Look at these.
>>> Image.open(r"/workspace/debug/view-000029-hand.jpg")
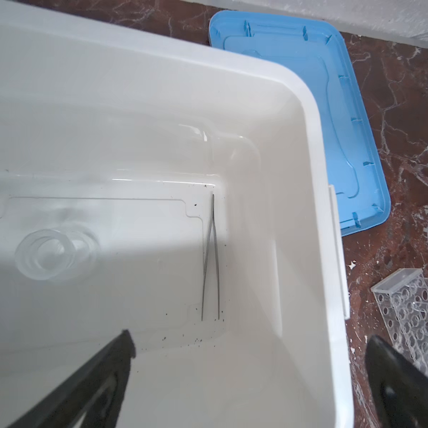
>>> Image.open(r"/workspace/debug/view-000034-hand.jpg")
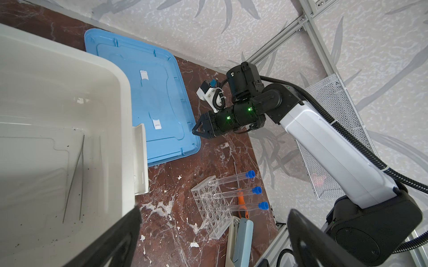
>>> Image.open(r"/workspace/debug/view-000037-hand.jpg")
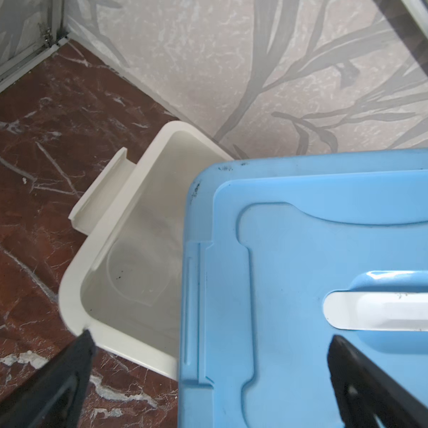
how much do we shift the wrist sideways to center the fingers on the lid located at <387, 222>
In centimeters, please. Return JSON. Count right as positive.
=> {"right_cm": 12.7}
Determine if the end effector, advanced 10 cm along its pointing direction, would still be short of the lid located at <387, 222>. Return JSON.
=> {"value": false}
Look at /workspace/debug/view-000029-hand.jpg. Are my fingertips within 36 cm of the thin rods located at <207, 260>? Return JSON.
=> {"value": true}
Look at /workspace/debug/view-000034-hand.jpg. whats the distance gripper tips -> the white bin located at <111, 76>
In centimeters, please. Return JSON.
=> {"value_cm": 20.8}
